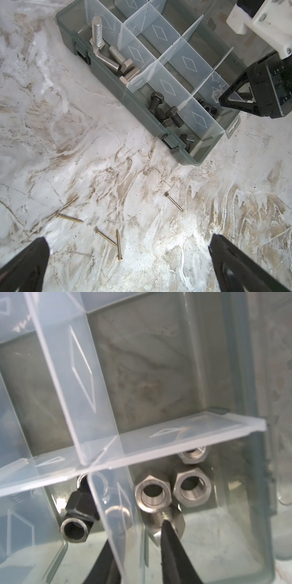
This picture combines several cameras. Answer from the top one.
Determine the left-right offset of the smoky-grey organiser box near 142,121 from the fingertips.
right by 0.9 inches

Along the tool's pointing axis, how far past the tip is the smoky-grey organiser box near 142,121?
8.1 inches

